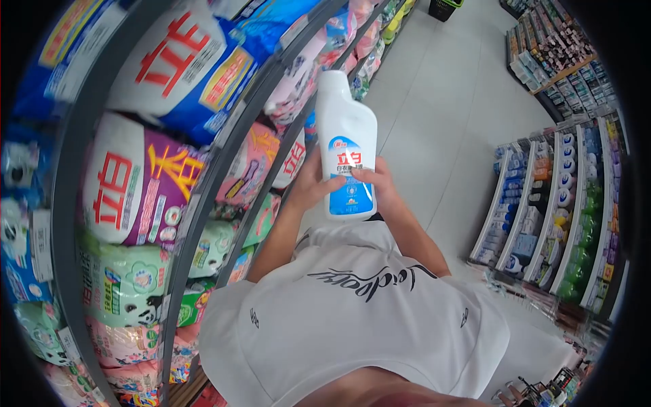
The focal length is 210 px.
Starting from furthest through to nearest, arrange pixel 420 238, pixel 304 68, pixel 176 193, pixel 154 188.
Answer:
pixel 304 68 → pixel 420 238 → pixel 176 193 → pixel 154 188

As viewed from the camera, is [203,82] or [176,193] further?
[176,193]

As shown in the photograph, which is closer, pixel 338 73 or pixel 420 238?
pixel 338 73

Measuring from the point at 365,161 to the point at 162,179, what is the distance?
357mm

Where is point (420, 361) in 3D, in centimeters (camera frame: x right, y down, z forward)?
(10.1, 14.9, 14.4)

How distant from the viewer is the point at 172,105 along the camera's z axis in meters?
0.245

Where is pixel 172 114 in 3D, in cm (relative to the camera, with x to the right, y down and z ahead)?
(-24.1, -15.7, 25.9)

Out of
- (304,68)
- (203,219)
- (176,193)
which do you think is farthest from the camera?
(304,68)

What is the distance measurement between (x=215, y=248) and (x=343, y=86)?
61.7 centimetres

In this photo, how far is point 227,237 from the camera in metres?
0.665

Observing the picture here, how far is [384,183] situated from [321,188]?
9.8cm

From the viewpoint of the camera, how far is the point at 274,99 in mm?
453

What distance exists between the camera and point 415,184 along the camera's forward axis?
1.510m

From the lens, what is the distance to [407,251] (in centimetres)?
40.7

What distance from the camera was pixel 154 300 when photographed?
13.52 inches

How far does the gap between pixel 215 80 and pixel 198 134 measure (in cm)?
10.6

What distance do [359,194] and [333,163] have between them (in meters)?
0.070

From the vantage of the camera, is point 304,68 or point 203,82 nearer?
point 203,82

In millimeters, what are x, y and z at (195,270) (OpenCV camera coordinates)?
(-433, 220, 629)

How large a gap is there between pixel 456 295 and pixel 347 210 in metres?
0.221

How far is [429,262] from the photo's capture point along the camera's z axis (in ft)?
1.247

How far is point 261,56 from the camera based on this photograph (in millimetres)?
322

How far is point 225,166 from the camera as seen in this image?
41.1cm
